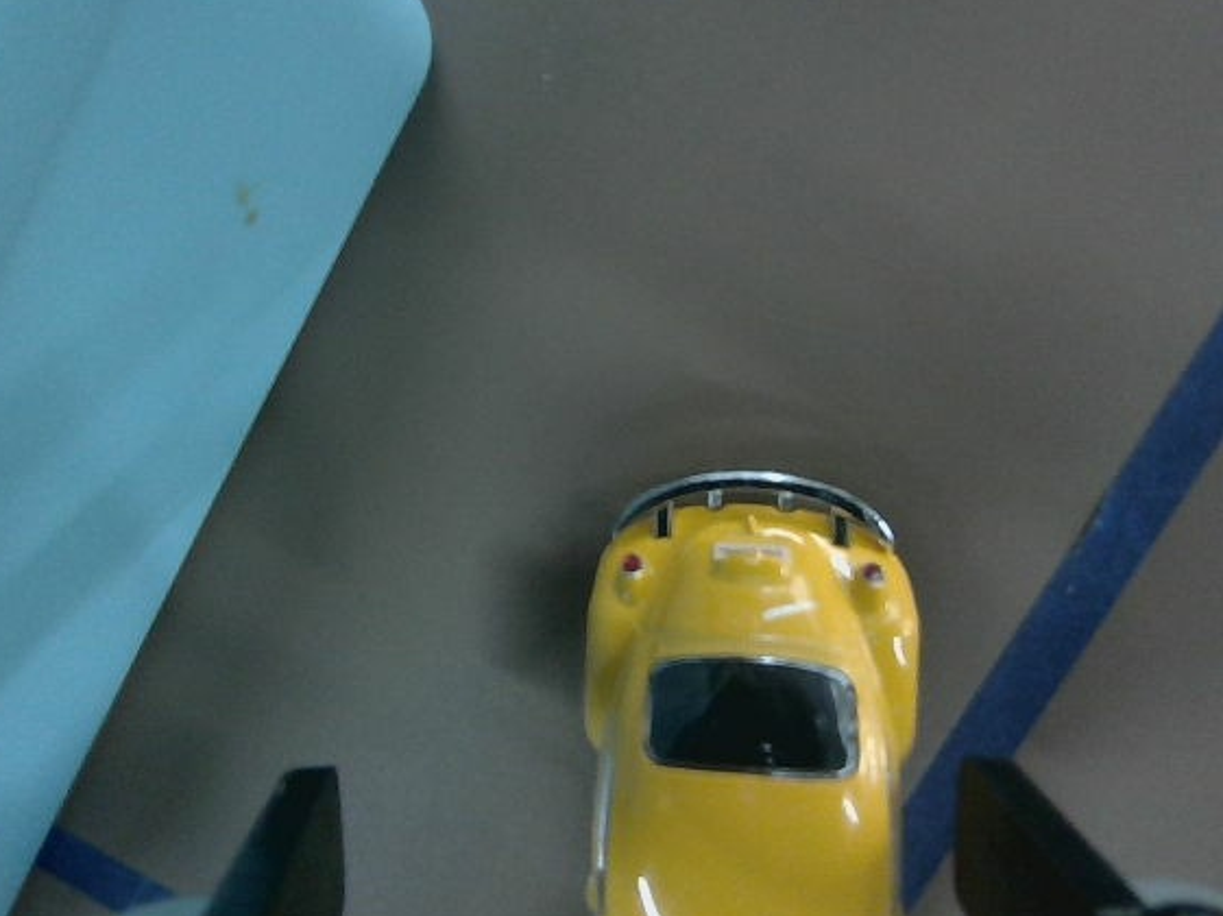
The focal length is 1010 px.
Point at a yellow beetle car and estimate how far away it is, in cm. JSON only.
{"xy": [753, 631], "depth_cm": 13.4}
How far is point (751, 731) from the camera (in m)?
0.13
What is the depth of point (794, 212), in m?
0.15
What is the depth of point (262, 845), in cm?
12.3
